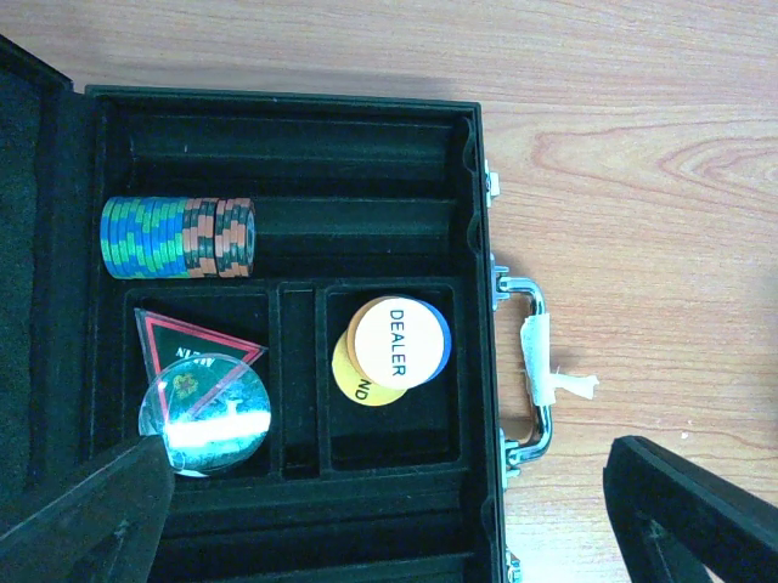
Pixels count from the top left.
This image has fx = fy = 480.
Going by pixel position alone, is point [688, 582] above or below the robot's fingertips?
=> below
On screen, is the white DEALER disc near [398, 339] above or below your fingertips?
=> above
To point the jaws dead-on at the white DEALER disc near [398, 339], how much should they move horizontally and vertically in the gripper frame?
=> 0.5 centimetres right; 5.4 centimetres down
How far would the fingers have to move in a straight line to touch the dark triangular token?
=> 18.3 centimetres
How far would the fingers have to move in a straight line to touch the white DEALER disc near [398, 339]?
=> 15.3 centimetres
